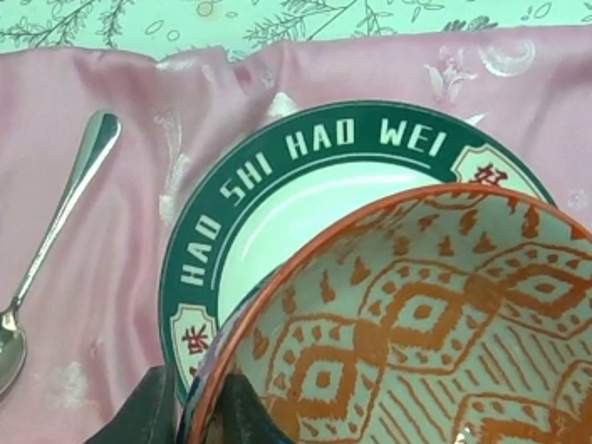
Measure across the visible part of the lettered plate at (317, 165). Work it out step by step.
Real span ~ 17.2 cm
Edge pixels: (159, 298), (476, 128)
Span in pixels = sqrt((476 - 159)**2 + (298 - 128)**2) = 360 px
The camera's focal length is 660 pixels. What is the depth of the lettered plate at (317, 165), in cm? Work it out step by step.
Distance = focal length * real span / span in pixels = 660 * 17.2 / 360 = 31.5 cm
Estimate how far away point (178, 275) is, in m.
0.315
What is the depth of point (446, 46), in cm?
32.8
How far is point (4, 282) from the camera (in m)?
0.335
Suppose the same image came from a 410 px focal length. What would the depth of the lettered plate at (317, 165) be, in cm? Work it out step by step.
Distance = focal length * real span / span in pixels = 410 * 17.2 / 360 = 19.6 cm
